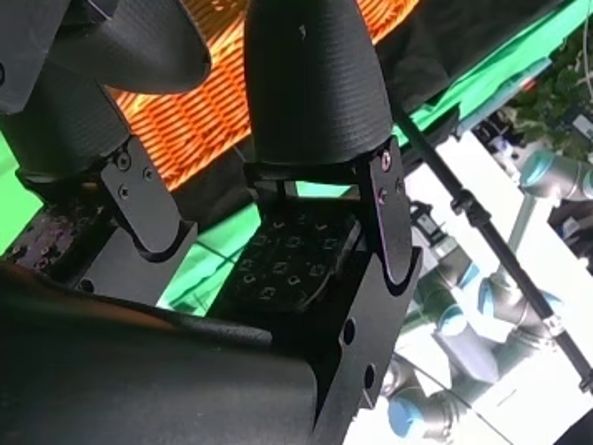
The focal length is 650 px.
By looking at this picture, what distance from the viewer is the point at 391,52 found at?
42.24 inches

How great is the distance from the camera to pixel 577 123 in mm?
1271

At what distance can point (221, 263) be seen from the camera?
107.4 cm

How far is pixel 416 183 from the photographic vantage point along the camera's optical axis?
171.1 centimetres

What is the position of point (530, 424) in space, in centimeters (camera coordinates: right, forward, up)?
(69.9, 191.1, -60.1)

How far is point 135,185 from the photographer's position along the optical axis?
12.8 centimetres

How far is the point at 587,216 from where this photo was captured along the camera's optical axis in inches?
192.38

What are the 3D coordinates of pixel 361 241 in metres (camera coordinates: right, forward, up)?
(0.011, 0.108, -0.003)

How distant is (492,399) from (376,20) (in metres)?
1.62

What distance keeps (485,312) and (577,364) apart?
81.5 centimetres

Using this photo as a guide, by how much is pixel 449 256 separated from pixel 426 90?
636 millimetres

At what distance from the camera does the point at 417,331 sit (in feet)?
5.46

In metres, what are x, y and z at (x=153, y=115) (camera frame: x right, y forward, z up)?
(-0.099, 0.449, 0.075)

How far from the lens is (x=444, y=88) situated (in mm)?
1078

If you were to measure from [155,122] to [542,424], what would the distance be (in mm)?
1810

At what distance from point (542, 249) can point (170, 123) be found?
178.6 cm

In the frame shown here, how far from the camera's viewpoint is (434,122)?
1.30 metres
